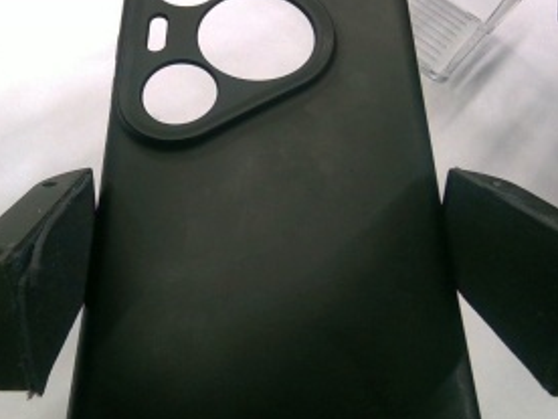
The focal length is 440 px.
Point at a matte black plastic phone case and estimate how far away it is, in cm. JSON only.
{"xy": [271, 322], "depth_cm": 7.9}
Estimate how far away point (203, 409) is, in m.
0.074
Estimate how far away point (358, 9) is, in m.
0.108
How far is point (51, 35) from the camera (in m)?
0.228
